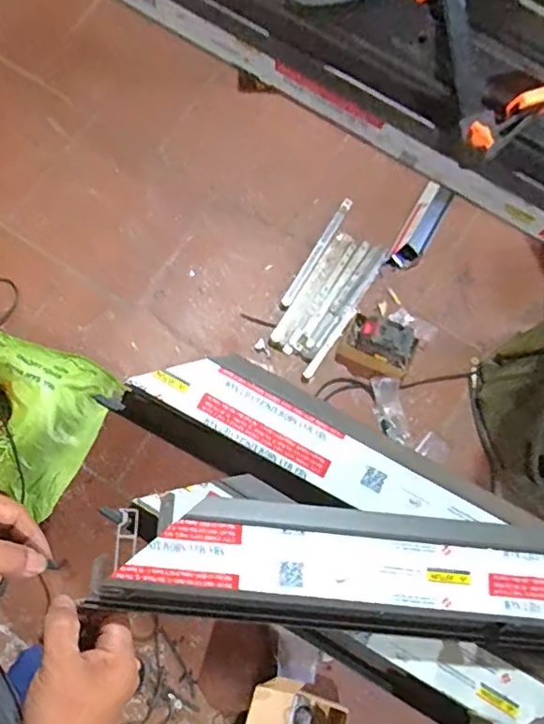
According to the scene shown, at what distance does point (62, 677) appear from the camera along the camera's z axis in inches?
13.51

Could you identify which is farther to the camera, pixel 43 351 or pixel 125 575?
pixel 43 351

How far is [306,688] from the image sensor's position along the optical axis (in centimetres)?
120.0

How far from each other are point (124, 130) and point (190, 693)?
1.447 meters

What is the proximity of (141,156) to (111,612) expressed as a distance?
1.439 metres

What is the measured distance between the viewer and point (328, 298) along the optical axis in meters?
1.532

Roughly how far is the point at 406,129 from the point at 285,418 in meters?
0.302

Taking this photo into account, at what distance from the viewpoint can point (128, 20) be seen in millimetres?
1715

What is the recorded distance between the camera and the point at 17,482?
1.139 m

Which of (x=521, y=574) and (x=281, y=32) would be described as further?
(x=281, y=32)

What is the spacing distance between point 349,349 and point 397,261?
28.5cm

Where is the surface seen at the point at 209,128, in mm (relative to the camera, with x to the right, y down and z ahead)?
(-201, -611, 1682)

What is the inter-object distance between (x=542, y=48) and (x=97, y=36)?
1.423 m

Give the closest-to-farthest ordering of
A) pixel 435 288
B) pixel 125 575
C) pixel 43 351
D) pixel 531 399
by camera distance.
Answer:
pixel 125 575 < pixel 43 351 < pixel 531 399 < pixel 435 288

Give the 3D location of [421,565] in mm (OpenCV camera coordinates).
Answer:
(103, 153, 426)

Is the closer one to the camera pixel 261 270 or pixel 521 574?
pixel 521 574

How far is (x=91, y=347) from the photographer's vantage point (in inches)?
53.11

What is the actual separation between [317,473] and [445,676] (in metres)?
0.185

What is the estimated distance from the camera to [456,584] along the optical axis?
0.429m

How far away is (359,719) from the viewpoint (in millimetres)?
1185

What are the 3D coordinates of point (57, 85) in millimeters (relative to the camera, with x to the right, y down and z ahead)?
(-608, -733, 1619)

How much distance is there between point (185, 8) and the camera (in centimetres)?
62.2

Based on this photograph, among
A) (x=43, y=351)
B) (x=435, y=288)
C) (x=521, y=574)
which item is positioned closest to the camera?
(x=521, y=574)
